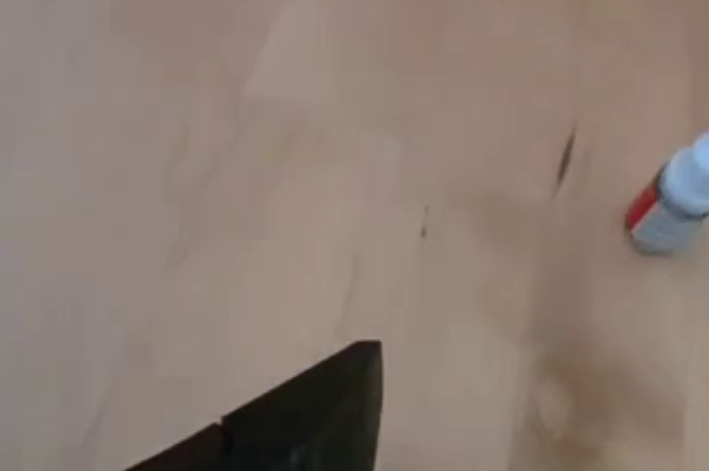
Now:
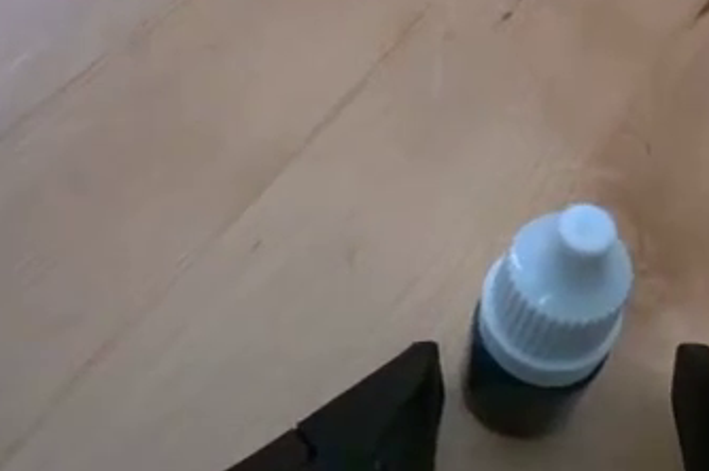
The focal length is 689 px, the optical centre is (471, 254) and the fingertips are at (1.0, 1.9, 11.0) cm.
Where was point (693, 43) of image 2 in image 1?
[562, 208]
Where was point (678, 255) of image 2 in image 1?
[602, 400]
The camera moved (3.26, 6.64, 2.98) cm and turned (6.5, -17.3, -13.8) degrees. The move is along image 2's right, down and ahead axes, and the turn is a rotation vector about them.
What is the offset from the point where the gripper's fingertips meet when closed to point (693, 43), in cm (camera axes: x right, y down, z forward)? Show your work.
Same point in image 1: (562, 208)
Lens distortion: small
Corrected for the turn = (562, 208) rotated by (-6.5, 17.3, 13.8) degrees = (788, 337)
Disparity in y = 337 − 43 = 294 px
Pixels from centre = 337 − 254 = 83 px
Depth = (focal length × move down − pixels from centre × move ahead) ÷ disparity = (689 × 6.64 − 83 × 2.98) ÷ 294 = (4574.96 − 247.34) ÷ 294 = 4327.62 ÷ 294 = 14.7 cm
Right of the camera = (x − centre x) × depth ÷ focal length = (693 − 471) × 14.7 ÷ 689 = 4.7 cm
Down from the camera = (y − centre y) × depth ÷ focal length = (43 − 254) × 14.7 ÷ 689 = -4.5 cm
From the fingertips = (right, down, depth) − fingertips = (4.7, -4.5, 14.7) − (1.0, 1.9, 11.0) = (3.7, -6.4, 3.7) cm
Would the fingertips close on that exact spot? no
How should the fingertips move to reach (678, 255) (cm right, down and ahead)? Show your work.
Same point in image 1: (602, 400)
Lens distortion: small
Corrected for the turn = (602, 400) rotated by (-6.5, 17.3, 13.8) degrees = (789, 563)
Disparity in y = 563 − 255 = 308 px
Pixels from centre = 563 − 254 = 309 px
Depth = (focal length × move down − pixels from centre × move ahead) ÷ disparity = (689 × 6.64 − 309 × 2.98) ÷ 308 = (4574.96 − 920.82) ÷ 308 = 3654.14 ÷ 308 = 11.9 cm
Right of the camera = (x − centre x) × depth ÷ focal length = (678 − 471) × 11.9 ÷ 689 = 3.6 cm
Down from the camera = (y − centre y) × depth ÷ focal length = (255 − 254) × 11.9 ÷ 689 = 0.0 cm
From the fingertips = (right, down, depth) − fingertips = (3.6, 0.0, 11.9) − (1.0, 1.9, 11.0) = (2.6, -1.9, 0.9) cm
Would the fingertips close on that exact spot? no
